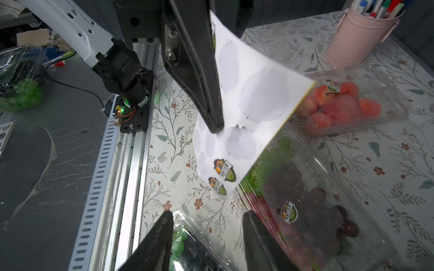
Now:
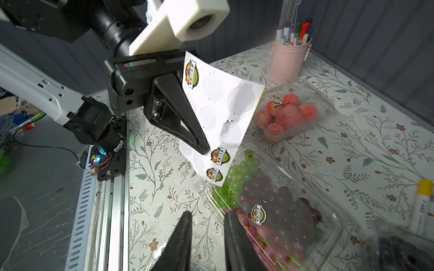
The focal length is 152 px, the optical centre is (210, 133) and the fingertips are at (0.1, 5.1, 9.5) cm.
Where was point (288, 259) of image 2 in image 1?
[307, 263]
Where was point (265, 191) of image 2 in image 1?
[295, 186]
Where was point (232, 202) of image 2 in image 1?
[254, 188]
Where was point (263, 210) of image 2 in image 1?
[295, 210]
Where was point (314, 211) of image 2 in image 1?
[351, 224]
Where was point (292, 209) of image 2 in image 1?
[323, 213]
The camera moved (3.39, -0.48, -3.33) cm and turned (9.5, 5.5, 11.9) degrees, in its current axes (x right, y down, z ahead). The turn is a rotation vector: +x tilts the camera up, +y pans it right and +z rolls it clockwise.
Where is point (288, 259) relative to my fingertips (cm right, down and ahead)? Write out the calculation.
Match in image 1: (307, 263)
Lens distortion: small
With the camera's turn undone = (307, 263) rotated by (-9.5, -5.5, -11.9) degrees = (330, 277)
Disparity in x = 330 - 288 = 42 px
Pixels from centre = 330 - 210 = 120 px
Depth = (focal length · move right - pixels from centre · move ahead) / disparity = (152 · 3.39 - 120 · (-3.33)) / 42 = (515.28 - (-399.6)) / 42 = 914.88 / 42 = 21.8 cm
Right of the camera ≈ 11.3 cm
Down from the camera ≈ 16.9 cm
Offset = (right, down, depth) - fingertips = (11.3, 16.9, 21.8) - (0.1, 5.1, 9.5) = (11.2, 11.8, 12.3) cm
Would the fingertips close on that exact spot? no
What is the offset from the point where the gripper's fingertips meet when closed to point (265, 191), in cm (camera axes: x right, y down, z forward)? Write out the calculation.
Match in image 1: (295, 186)
Lens distortion: small
With the camera's turn undone = (295, 186) rotated by (-9.5, -5.5, -11.9) degrees = (293, 194)
Disparity in x = 293 - 265 = 28 px
Pixels from centre = 293 - 210 = 83 px
Depth = (focal length · move right - pixels from centre · move ahead) / disparity = (152 · 3.39 - 83 · (-3.33)) / 28 = (515.28 - (-276.39)) / 28 = 791.67 / 28 = 28.3 cm
Right of the camera ≈ 10.2 cm
Down from the camera ≈ 10.1 cm
Offset = (right, down, depth) - fingertips = (10.2, 10.1, 28.3) - (0.1, 5.1, 9.5) = (10.1, 5.0, 18.8) cm
Would the fingertips close on that exact spot? no
